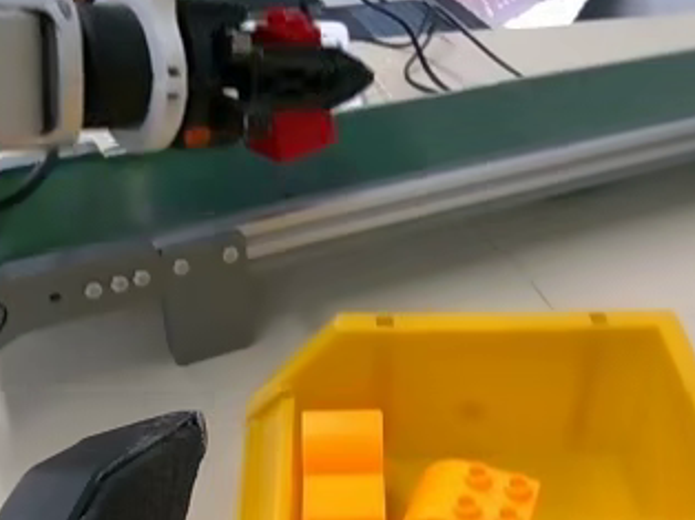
**Which sits in front relative to the camera, the surface at (415, 34) or the yellow bin at (629, 414)?**
yellow bin at (629, 414)

**depth of the surface at (184, 299)
Measure in cm. Number only.**
41.5

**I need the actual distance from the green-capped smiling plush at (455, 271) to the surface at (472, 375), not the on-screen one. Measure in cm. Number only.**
no green-capped smiling plush visible

